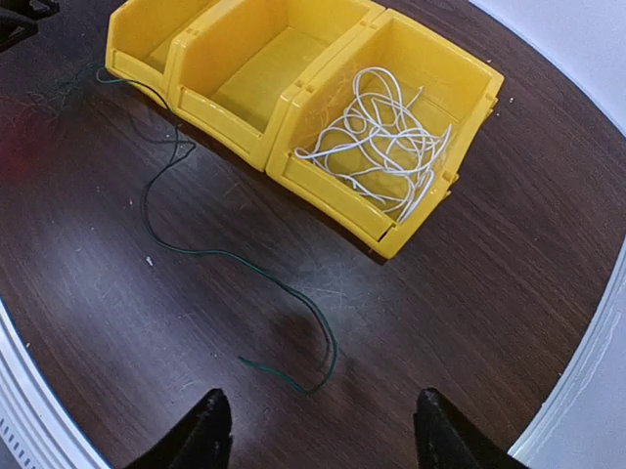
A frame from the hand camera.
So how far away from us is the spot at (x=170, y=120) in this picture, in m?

About 0.302 m.

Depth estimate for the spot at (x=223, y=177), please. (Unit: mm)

About 287 mm.

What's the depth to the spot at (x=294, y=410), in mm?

About 240 mm.

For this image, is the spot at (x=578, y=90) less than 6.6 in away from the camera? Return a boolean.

False

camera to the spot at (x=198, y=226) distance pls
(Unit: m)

About 0.276 m.

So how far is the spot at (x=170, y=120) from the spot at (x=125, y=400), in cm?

About 27.2 cm.

